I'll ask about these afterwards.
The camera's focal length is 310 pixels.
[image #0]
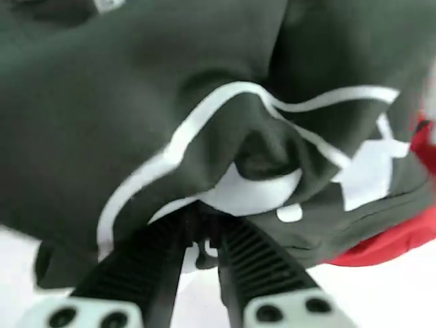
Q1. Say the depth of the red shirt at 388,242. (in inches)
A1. 6.7 in

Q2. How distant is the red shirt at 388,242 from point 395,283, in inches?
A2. 3.0 in

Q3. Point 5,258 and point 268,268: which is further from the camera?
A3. Point 5,258

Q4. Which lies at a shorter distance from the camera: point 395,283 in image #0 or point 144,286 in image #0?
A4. Point 144,286 in image #0

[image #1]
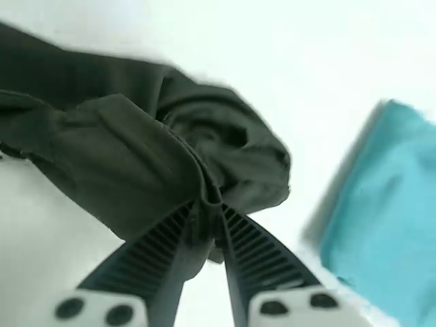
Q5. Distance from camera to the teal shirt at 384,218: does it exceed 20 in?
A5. No

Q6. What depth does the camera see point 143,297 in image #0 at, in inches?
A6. 3.1 in

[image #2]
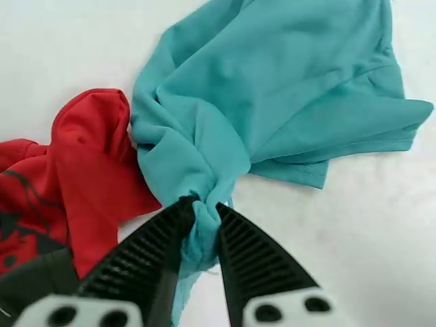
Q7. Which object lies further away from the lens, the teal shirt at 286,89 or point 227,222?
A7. The teal shirt at 286,89

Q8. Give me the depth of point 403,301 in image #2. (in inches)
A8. 10.0 in

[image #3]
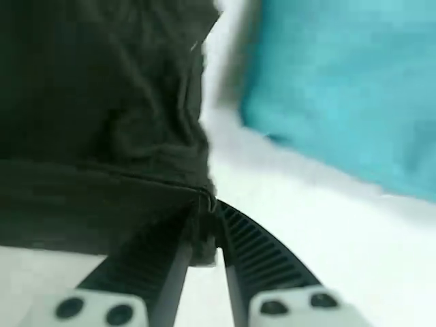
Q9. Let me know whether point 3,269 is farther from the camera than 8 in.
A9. No

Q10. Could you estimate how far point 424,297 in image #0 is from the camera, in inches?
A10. 8.7 in

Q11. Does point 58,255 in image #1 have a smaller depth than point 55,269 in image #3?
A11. No

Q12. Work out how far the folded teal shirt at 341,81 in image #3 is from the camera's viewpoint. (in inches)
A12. 5.3 in

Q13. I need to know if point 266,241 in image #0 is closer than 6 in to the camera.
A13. Yes

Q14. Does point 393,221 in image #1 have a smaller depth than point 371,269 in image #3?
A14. No

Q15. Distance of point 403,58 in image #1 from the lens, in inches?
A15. 9.6 in

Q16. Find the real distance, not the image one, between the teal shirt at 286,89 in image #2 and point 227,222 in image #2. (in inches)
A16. 5.8 in

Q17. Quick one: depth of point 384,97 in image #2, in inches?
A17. 9.1 in

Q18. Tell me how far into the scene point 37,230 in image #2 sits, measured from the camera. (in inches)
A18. 10.5 in

